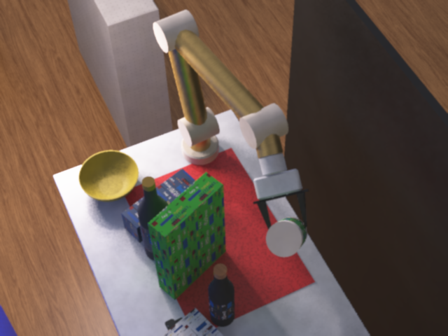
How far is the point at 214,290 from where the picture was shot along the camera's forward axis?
181.7 centimetres

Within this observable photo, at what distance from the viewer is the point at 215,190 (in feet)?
5.934

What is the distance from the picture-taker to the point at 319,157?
2.368m

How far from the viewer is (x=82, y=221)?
2.124 metres

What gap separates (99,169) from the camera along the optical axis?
2.200 meters

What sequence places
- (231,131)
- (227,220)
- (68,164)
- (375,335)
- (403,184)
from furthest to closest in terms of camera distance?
(68,164) > (375,335) > (231,131) > (227,220) > (403,184)

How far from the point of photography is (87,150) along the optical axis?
11.141ft

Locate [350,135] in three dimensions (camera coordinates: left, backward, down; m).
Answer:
(-0.328, -2.096, -0.084)

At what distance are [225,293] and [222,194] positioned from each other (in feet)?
0.736

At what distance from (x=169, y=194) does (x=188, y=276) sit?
0.762ft

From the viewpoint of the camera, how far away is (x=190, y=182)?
82.70 inches

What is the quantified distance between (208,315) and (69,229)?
134.6 centimetres

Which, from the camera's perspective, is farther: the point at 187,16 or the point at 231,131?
the point at 231,131

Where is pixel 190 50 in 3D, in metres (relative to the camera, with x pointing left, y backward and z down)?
(0.081, -1.928, -0.281)

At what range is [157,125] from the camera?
10.705 ft

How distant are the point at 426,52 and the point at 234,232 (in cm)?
195.1

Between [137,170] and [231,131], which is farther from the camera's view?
[231,131]
